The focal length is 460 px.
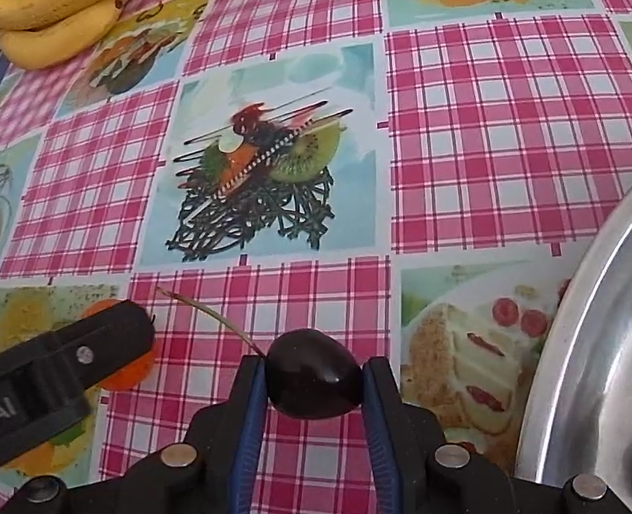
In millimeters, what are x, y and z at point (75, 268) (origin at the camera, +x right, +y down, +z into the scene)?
(-130, 7, 224)

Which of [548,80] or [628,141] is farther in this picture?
[548,80]

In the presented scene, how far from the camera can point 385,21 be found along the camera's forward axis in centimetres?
22.3

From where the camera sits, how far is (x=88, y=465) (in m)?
0.174

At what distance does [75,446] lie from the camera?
0.180 m

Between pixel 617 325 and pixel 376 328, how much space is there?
8.4cm

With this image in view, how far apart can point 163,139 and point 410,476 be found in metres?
0.222

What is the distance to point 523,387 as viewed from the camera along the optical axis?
136 mm

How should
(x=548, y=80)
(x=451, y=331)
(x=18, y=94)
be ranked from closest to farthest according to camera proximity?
1. (x=451, y=331)
2. (x=548, y=80)
3. (x=18, y=94)

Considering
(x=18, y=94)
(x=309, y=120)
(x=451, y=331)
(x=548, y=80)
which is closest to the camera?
(x=451, y=331)

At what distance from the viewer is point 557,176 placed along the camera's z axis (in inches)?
6.34

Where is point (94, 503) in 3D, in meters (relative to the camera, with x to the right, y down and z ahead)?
(-0.040, 0.045, 0.068)

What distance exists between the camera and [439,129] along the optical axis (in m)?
0.186

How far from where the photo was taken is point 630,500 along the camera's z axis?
10.6 centimetres

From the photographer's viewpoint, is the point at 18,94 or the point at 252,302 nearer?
the point at 252,302

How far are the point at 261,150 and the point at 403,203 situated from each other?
2.99 inches

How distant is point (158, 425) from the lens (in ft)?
0.565

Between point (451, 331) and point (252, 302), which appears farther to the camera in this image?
point (252, 302)

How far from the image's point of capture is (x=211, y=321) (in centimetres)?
18.4

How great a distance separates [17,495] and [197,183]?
177mm

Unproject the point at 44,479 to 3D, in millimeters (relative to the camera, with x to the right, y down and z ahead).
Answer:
(-49, 41, 66)

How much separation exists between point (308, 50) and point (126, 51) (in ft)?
0.541

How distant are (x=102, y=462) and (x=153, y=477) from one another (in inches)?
5.14
